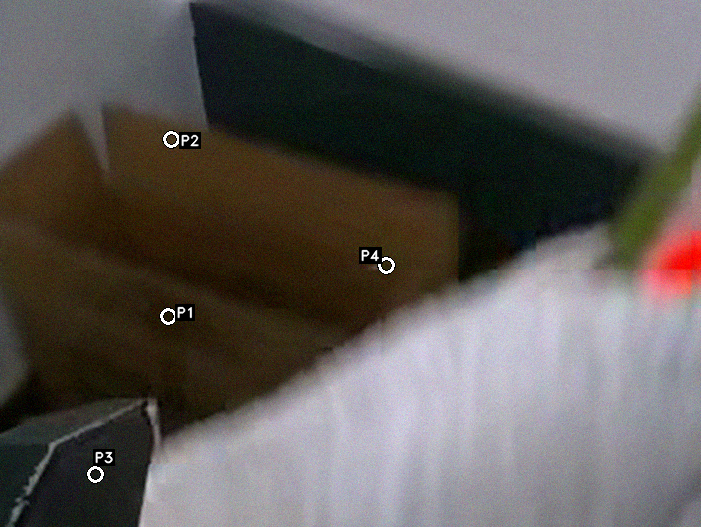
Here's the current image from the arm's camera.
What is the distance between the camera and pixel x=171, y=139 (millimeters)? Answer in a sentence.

I'd say 924mm.

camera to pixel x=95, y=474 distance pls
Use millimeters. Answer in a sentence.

The camera is 83mm from pixel x=95, y=474.

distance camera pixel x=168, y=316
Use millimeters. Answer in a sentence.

That's 859mm.

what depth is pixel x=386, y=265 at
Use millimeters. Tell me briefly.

Roughly 890mm.

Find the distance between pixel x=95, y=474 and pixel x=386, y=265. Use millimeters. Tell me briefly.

About 809mm.

